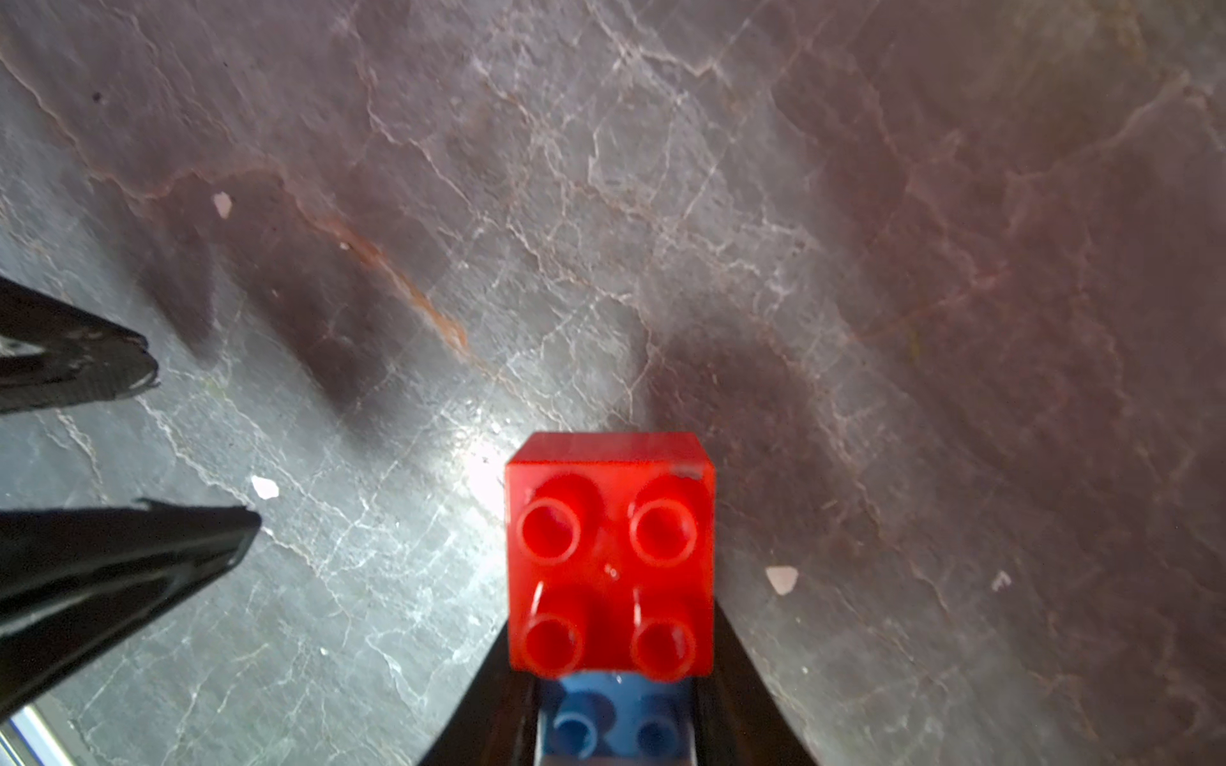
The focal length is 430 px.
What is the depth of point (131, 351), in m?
0.110
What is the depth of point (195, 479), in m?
0.135
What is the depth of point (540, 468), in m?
0.065
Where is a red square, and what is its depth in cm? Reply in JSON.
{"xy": [610, 498], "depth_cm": 6.5}
